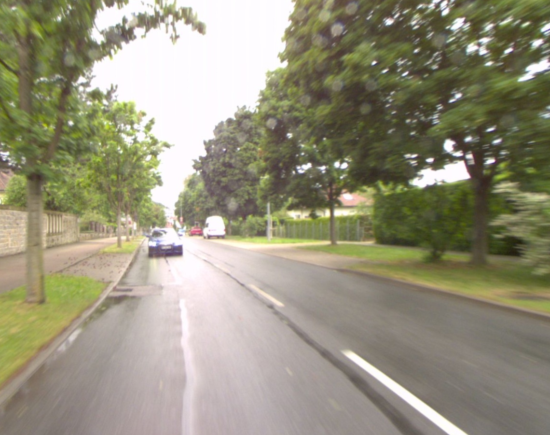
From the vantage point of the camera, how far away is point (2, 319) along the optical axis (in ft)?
21.3

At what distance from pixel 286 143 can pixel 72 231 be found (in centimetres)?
1895

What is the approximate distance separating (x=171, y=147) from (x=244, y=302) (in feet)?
65.2

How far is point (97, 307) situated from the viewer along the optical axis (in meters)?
8.53

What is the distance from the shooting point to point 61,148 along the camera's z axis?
799 cm

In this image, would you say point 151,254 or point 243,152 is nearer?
point 151,254

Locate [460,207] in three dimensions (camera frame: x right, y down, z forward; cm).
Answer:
(560, -30, 1531)

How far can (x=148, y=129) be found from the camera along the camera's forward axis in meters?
27.2

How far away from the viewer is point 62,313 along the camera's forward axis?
757 cm

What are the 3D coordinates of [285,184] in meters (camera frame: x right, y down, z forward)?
(0.25, -1.87, 25.72)

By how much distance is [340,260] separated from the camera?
59.6 feet

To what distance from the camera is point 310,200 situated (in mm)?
26882

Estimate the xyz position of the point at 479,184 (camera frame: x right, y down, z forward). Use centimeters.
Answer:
(536, -88, 1342)

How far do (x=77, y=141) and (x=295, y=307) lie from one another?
204 inches

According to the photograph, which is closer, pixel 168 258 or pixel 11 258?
pixel 11 258

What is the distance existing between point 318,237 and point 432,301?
30.6 meters

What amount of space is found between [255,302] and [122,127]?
68.2 feet

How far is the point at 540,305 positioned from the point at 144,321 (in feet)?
22.8

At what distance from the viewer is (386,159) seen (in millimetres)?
11033

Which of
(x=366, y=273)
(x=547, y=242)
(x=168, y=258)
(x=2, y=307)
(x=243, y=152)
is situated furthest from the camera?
(x=243, y=152)

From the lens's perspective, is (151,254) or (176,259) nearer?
(176,259)

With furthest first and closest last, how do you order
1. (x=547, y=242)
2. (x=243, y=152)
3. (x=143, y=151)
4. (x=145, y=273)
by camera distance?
(x=243, y=152) > (x=143, y=151) > (x=145, y=273) > (x=547, y=242)

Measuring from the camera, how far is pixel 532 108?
32.2ft
